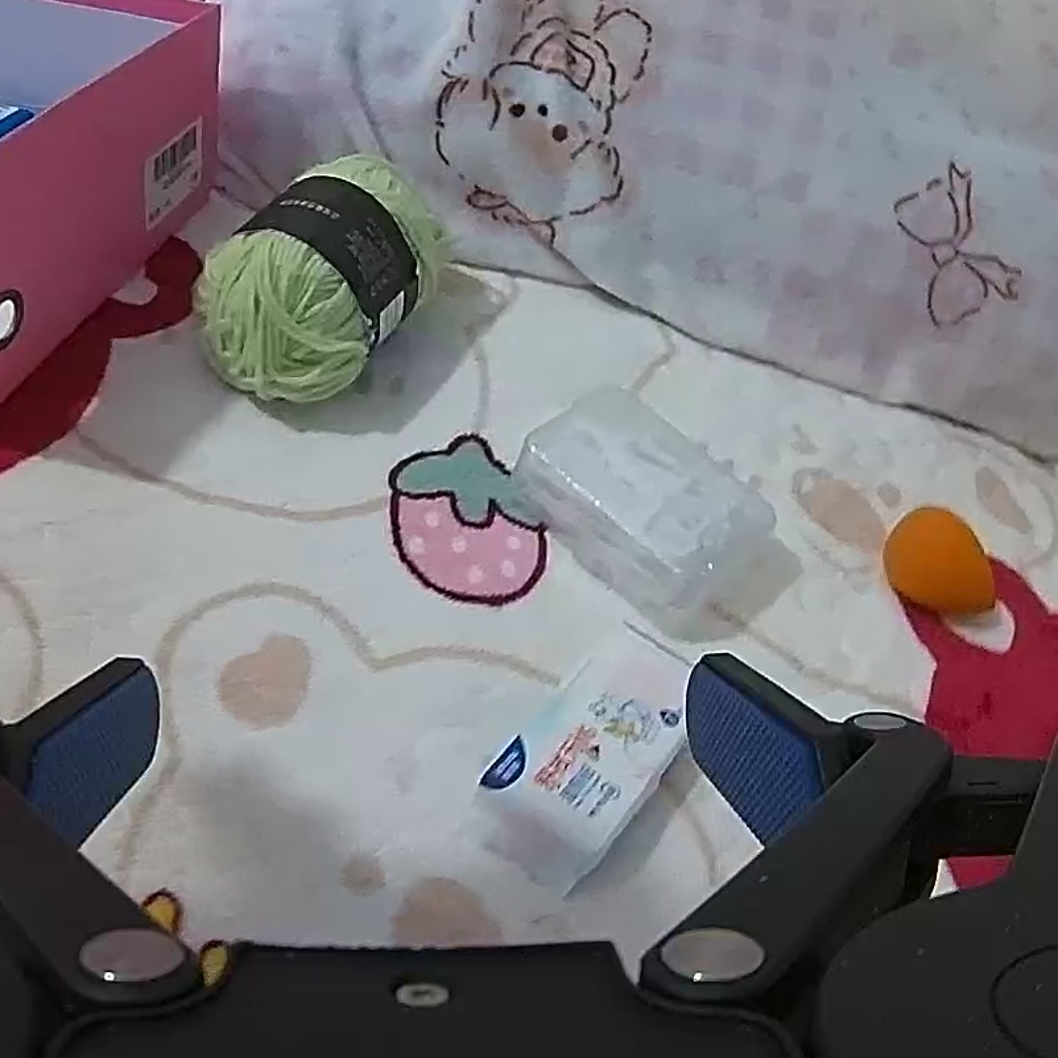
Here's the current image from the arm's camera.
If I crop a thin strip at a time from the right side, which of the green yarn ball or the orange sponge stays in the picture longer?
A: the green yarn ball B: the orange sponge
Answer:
A
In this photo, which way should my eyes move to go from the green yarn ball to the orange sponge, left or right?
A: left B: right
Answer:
B
